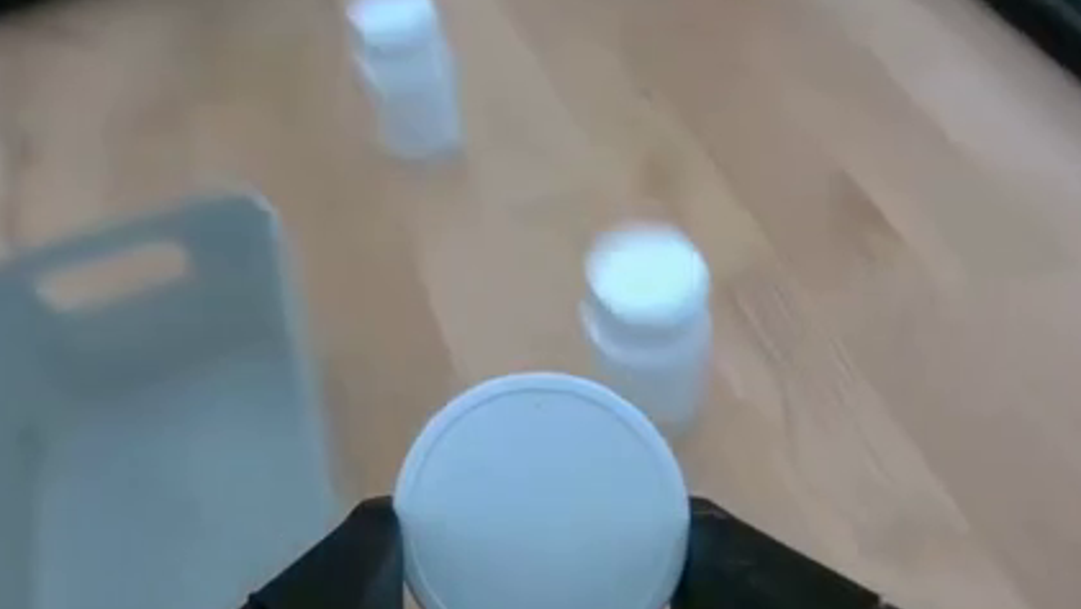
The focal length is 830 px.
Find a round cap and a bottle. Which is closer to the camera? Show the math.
Round cap: pixel (540, 489), depth ≈ 9.4 cm
Bottle: pixel (404, 55), depth ≈ 35.1 cm
Compare the depths: 9.4 < 35.1
Closer to the camera: round cap
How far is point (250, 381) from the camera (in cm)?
34.3
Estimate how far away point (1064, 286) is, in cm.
30.4
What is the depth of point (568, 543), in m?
0.09
